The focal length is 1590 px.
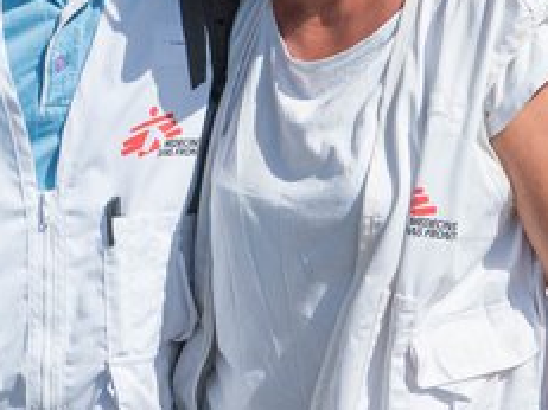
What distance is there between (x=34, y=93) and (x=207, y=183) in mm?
250

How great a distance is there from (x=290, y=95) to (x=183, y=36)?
0.63 ft

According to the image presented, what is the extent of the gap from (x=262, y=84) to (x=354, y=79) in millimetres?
139

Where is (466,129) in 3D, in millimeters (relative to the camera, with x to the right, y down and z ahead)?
(227, -90, 1868)

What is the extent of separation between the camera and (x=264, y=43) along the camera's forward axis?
6.72 feet

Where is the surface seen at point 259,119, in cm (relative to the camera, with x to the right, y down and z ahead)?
(-2, -11, 201)

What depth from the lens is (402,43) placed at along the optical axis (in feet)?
6.29

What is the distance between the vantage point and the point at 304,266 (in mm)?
1954

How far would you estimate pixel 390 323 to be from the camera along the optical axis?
189 centimetres

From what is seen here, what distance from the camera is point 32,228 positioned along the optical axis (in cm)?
199

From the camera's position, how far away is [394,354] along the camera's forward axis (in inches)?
74.3

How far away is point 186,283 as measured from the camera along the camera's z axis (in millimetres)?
2078

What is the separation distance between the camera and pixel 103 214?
2003 mm

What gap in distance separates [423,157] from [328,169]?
0.13 metres

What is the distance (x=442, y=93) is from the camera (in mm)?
1873

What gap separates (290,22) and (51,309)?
478 mm

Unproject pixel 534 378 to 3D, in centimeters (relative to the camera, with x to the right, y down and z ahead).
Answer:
(32, 21, 195)

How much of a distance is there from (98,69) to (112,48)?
0.04 meters
